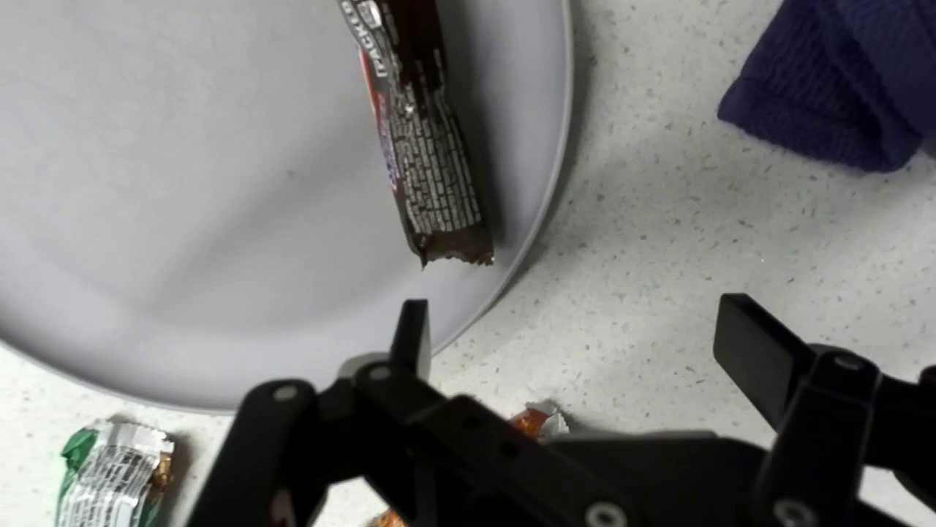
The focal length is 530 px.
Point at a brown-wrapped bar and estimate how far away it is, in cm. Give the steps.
Position in the image: (431, 160)
Endpoints: (381, 142), (457, 120)
Span in the image = √((457 - 381)² + (142 - 120)²) = 79 px
Physical span ≈ 2.7 cm
Distance from the camera = focal length × physical span / span in the image = 530 × 2.7 / 79 = 18.1 cm
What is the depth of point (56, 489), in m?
0.27
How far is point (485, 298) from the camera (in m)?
0.21
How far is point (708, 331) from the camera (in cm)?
23.4
